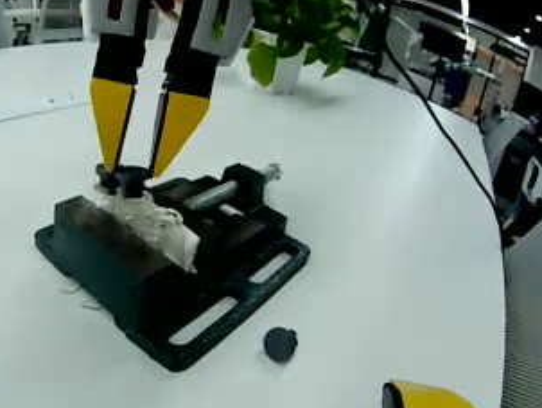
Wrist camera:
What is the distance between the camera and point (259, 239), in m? About 0.266 metres.
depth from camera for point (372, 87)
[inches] About 56.7 inches.
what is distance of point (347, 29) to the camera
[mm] About 750 millimetres.
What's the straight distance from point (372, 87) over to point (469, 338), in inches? About 52.0 inches.
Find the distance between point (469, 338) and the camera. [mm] About 270 millimetres.
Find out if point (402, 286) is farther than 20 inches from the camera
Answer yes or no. No.
